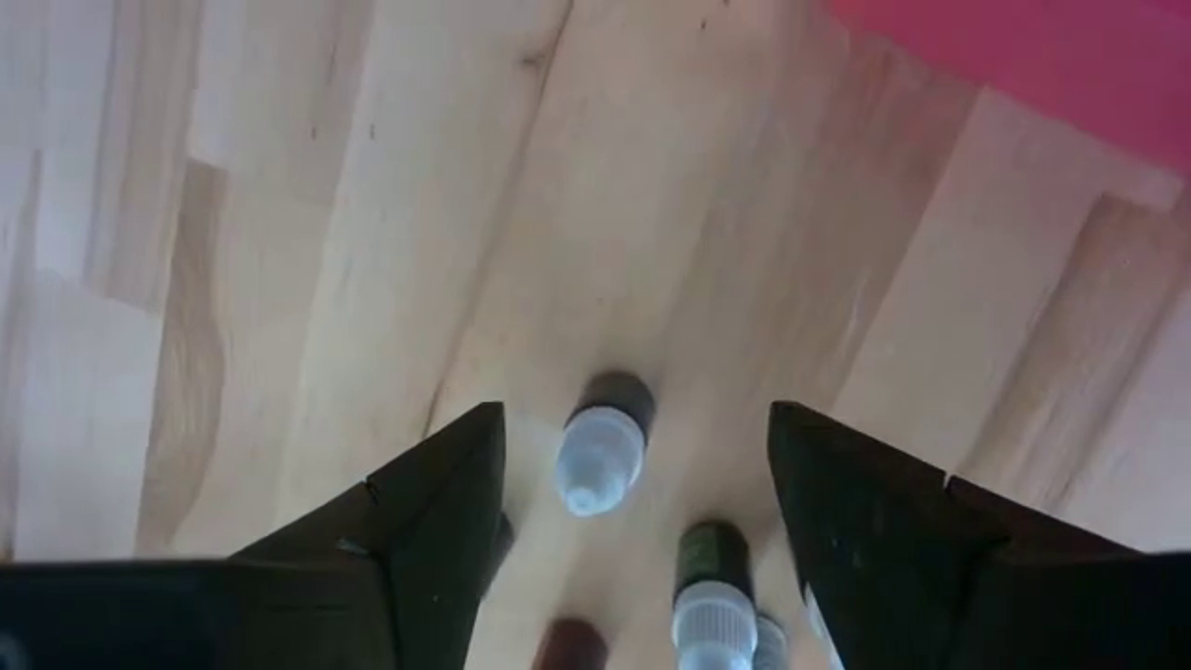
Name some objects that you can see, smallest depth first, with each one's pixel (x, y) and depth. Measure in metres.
small dropper bottle: [600, 460], 0.115 m
pink object: [1119, 71], 0.118 m
small dropper bottle: [715, 616], 0.125 m

